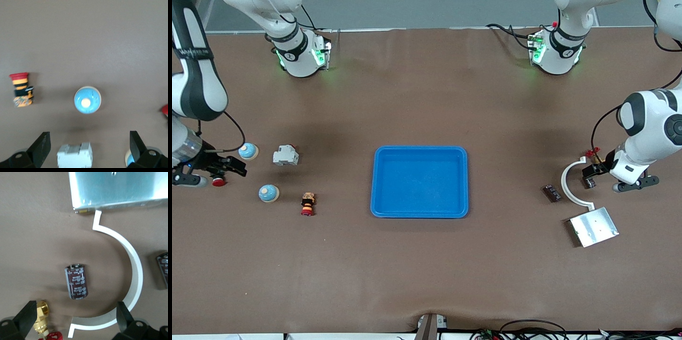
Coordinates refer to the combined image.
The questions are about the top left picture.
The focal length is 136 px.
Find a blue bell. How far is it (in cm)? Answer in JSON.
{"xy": [87, 100], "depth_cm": 29.4}
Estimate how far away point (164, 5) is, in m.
0.304
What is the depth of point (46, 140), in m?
0.140
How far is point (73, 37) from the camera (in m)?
0.318
